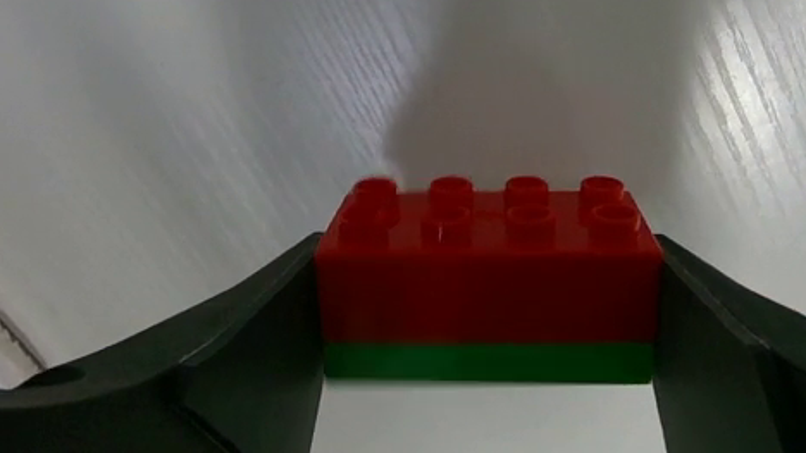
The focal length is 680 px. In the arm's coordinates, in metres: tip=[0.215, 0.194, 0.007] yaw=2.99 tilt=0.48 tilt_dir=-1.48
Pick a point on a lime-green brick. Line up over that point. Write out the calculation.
Lime-green brick: at (360, 362)
Going straight down, the gripper lands at: (485, 246)
Offset right in the picture: about -0.020 m
Offset up in the picture: about -0.009 m
Picture right, in the arm's axes = (cos(yaw), sin(yaw)) = (cos(2.99), sin(2.99)) = (-0.989, 0.151)
Picture up, in the arm's axes = (-sin(yaw), cos(yaw)) = (-0.151, -0.989)
Move = offset right * picture right + offset up * picture up = -0.020 * (-0.989, 0.151) + (-0.009) * (-0.151, -0.989) = (0.021, 0.006) m
Goal = tip + move = (0.215, 0.194) + (0.021, 0.006) = (0.236, 0.200) m
Distance to move = sqrt(0.021^2 + 0.006^2) = 0.022 m
Lined up before moving (within 0.02 m)? 0.022 >= 0.02, so no
